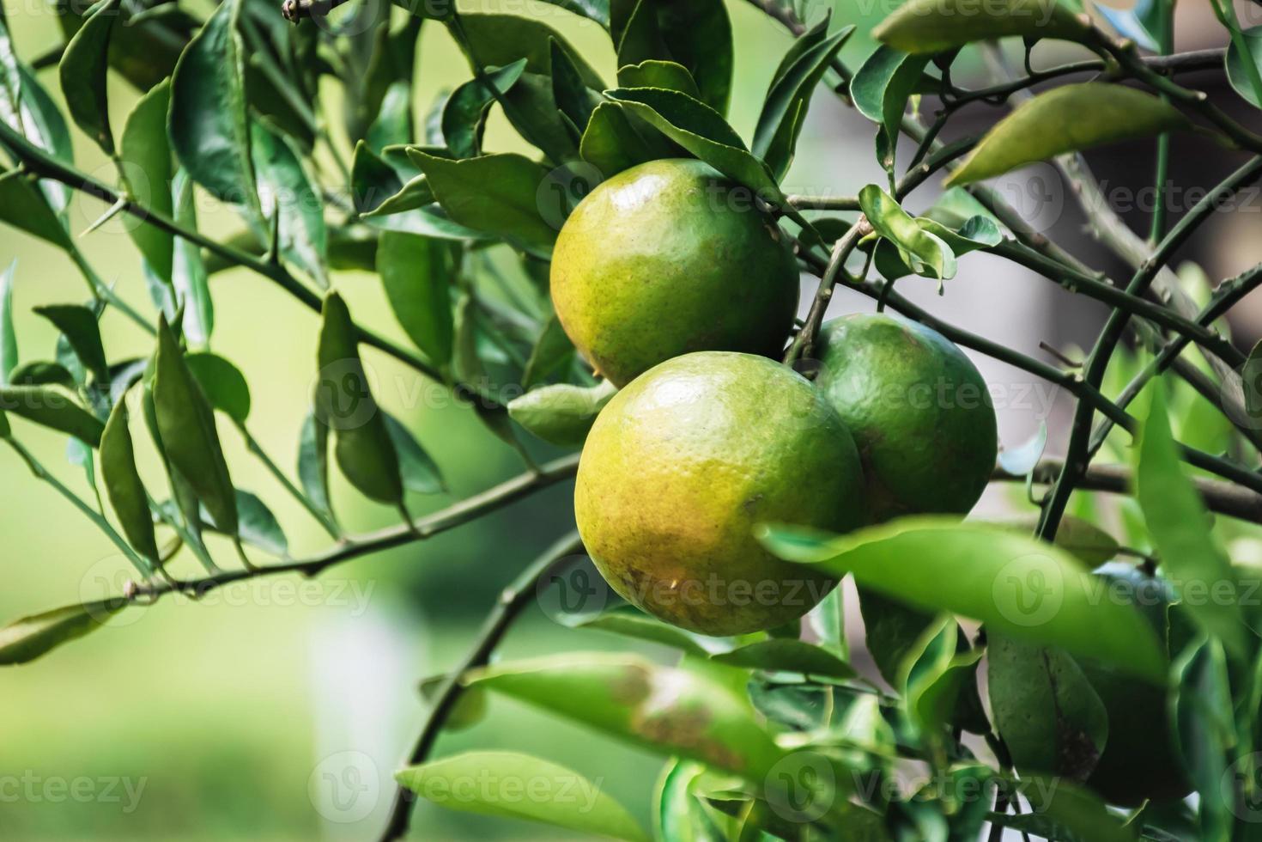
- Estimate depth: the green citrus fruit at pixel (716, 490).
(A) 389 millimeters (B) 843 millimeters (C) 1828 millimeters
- A
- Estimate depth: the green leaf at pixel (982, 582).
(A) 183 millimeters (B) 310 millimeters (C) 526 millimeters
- B
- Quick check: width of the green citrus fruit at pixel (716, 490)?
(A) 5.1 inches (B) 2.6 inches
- B
